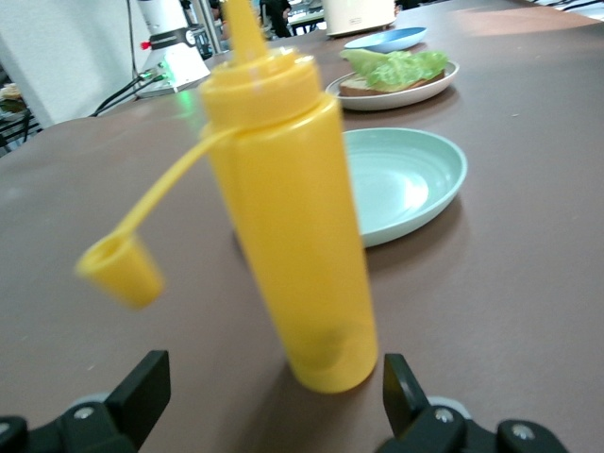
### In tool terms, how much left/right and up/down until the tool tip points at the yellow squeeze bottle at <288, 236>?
right: 5 mm; up: 61 mm

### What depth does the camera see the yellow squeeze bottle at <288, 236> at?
124 mm

